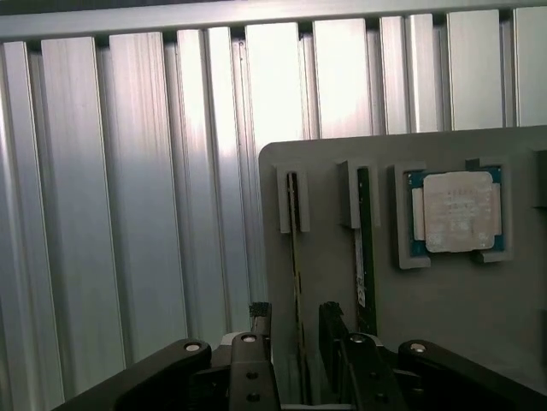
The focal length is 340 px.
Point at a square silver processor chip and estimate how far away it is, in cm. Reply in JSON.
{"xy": [460, 201], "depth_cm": 17.9}
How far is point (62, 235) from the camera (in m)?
0.196
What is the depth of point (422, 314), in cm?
19.5
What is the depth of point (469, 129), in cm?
19.7
